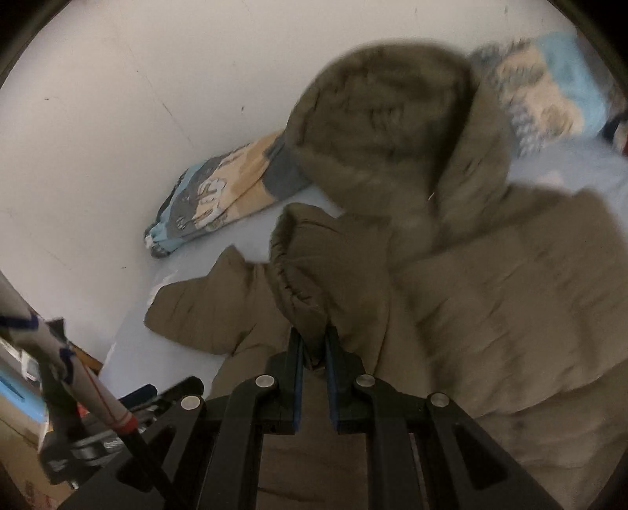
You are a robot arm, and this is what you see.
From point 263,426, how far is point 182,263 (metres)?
Around 0.727 m.
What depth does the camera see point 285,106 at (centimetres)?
I'd say 78.2 cm.
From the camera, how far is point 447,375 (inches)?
5.4 in or so.
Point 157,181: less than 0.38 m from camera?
no
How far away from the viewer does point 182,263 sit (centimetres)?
67.7 cm, roughly.
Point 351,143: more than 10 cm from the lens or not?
yes
